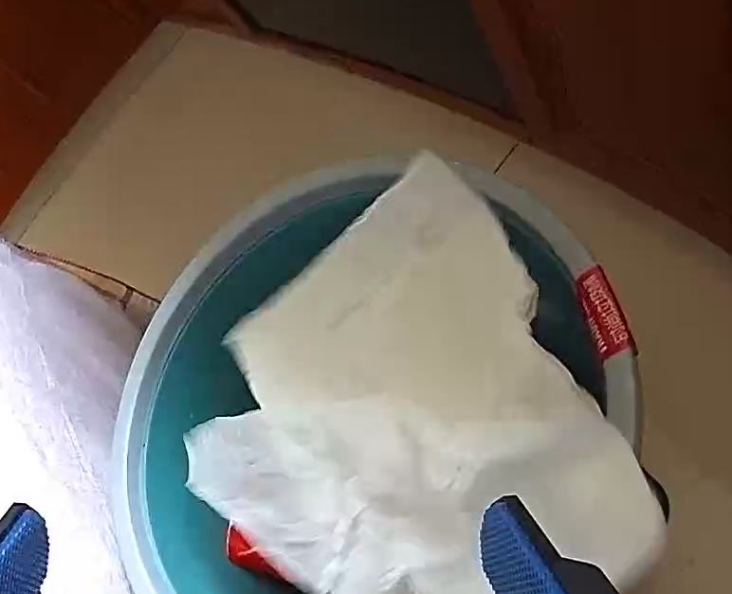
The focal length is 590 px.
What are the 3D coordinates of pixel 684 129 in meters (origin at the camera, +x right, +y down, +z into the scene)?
(0.260, -0.137, 0.407)

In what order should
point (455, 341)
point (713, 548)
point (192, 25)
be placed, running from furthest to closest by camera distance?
1. point (192, 25)
2. point (713, 548)
3. point (455, 341)

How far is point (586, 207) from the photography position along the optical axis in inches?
25.48

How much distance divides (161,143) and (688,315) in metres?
1.022

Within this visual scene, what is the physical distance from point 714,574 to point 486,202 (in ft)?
1.510

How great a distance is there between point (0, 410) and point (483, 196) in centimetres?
27.6

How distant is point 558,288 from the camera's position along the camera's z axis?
0.215 metres

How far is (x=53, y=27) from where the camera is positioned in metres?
1.148

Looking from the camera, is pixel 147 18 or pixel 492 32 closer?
pixel 492 32

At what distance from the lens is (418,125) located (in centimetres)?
82.8

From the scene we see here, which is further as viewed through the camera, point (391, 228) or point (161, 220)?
point (161, 220)

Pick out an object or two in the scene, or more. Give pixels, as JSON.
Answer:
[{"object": "tissue", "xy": [423, 403]}]

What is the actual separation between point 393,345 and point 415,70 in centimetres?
60.8

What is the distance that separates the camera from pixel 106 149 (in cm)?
125.4

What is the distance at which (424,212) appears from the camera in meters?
0.221

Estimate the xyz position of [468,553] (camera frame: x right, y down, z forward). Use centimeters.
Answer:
(3.4, 7.8, 16.7)

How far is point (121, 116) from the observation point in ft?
4.245

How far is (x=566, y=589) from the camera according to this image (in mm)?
82
